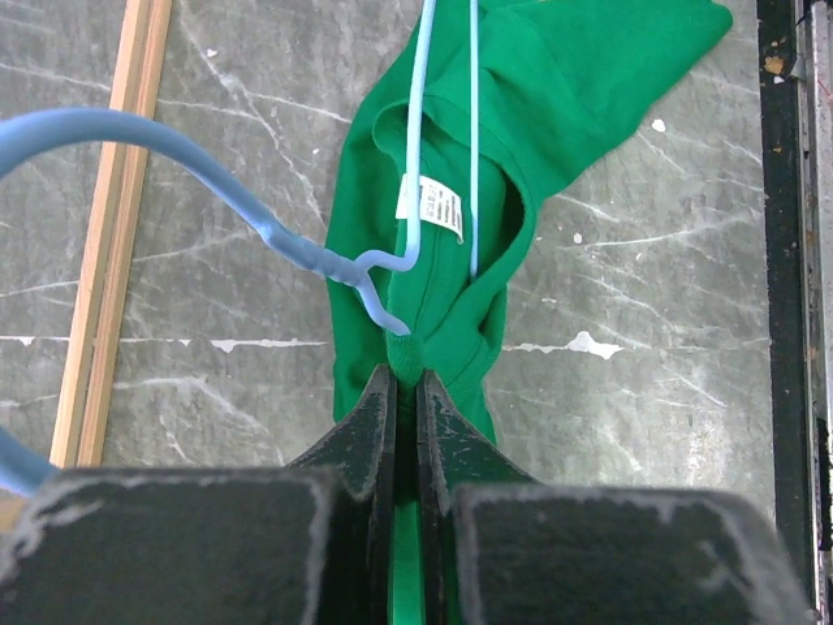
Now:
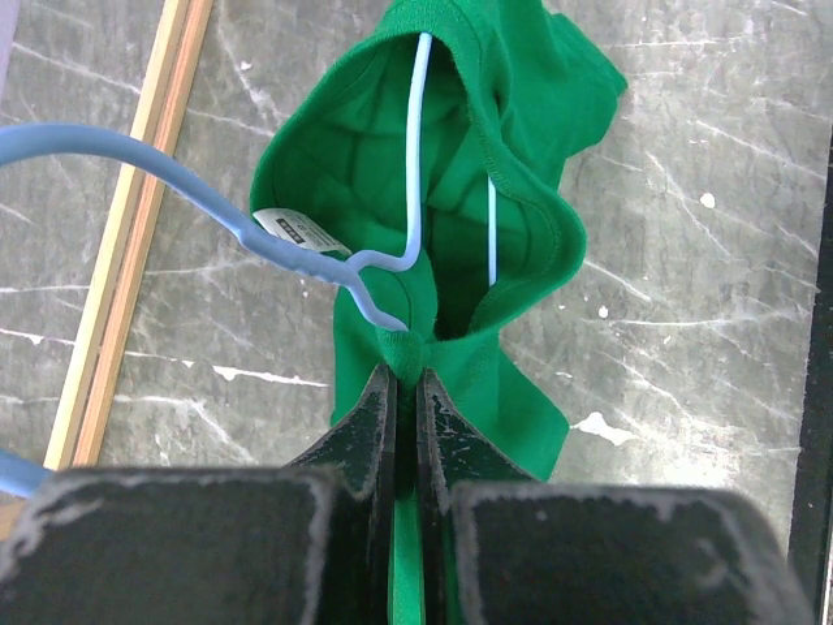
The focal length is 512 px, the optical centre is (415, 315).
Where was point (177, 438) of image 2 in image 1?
[182, 415]
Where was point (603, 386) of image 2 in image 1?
[586, 306]
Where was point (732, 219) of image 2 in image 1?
[682, 139]
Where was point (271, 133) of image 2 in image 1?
[244, 113]
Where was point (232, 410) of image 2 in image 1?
[234, 381]
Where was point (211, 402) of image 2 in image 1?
[212, 376]
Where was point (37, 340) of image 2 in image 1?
[27, 341]
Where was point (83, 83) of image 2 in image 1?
[51, 87]
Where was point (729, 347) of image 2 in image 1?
[695, 254]
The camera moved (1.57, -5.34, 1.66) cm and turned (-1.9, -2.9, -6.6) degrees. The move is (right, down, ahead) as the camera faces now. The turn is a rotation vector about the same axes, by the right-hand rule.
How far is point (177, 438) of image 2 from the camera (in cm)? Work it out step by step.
In image 1: (182, 415)
Lens distortion: small
With the camera's turn undone = (182, 415) rotated by (1.9, 2.9, 6.6) degrees = (205, 370)
Shift in y = 370 - 438 = -68 px
Pixels from centre = 370 - 315 = 55 px
Depth = (focal length * move down - pixels from centre * move ahead) / shift = (512 * (-5.34) - 55 * 1.66) / (-68) = (-2734.08 - 91.3) / (-68) = -2825.38 / (-68) = 41.5 cm
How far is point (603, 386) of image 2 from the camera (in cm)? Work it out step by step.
In image 1: (586, 306)
Lens distortion: small
With the camera's turn undone = (586, 306) rotated by (1.9, 2.9, 6.6) degrees = (616, 310)
Shift in y = 310 - 386 = -76 px
Pixels from centre = 310 - 315 = -5 px
Depth = (focal length * move down - pixels from centre * move ahead) / shift = (512 * (-5.34) - (-5) * 1.66) / (-76) = (-2734.08 - (-8.3)) / (-76) = -2725.78 / (-76) = 35.9 cm
